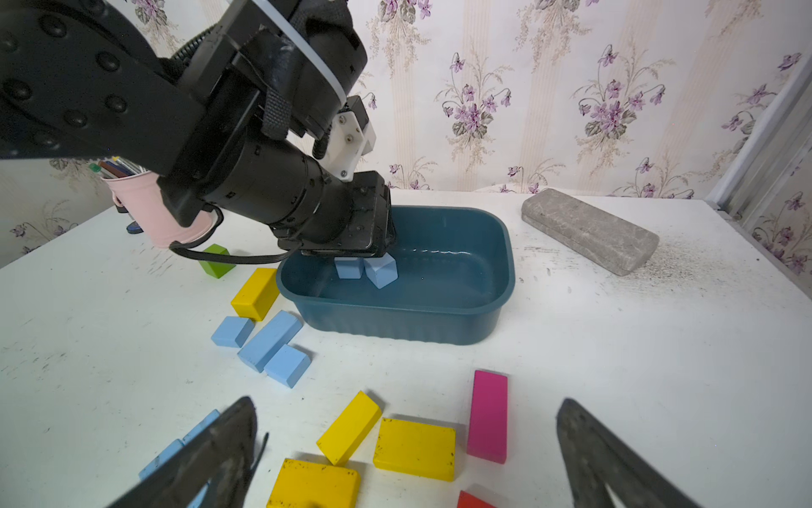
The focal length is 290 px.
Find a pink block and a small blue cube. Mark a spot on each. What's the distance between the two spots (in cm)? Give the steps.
Pink block: at (489, 403), depth ~ 23.8 cm
Small blue cube: at (382, 269), depth ~ 35.4 cm
Gap in the image plane ~ 14.0 cm
Depth gap = 35.4 - 23.8 = 11.6 cm
Total distance = sqrt(gap in the image plane**2 + depth gap**2) = sqrt(14.0**2 + 11.6**2) = 18.2 cm
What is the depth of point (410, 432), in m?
0.23
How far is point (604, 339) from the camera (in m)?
0.29
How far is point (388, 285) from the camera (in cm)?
36.9
